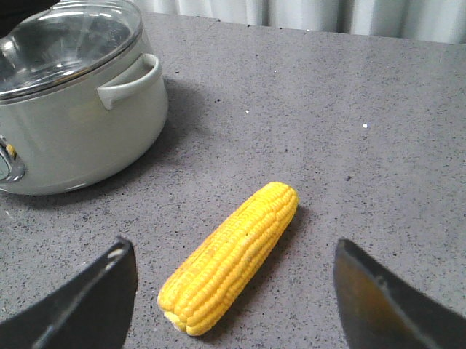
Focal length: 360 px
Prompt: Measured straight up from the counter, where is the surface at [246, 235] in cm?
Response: 4.5 cm.

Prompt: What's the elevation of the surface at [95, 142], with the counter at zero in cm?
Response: 6.5 cm.

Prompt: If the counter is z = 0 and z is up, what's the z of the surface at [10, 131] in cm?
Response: 10.5 cm.

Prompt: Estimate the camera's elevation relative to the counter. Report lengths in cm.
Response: 28.8 cm.

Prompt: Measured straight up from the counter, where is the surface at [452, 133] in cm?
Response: 0.0 cm.

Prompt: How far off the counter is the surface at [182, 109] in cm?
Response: 0.0 cm.

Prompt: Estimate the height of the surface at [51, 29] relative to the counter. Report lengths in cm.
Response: 11.1 cm.

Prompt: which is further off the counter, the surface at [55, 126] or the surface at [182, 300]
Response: The surface at [55, 126].

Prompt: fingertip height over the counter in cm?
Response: 18.3 cm.

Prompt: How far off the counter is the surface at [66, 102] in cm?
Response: 11.6 cm.

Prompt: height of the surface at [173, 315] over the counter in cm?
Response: 3.9 cm.

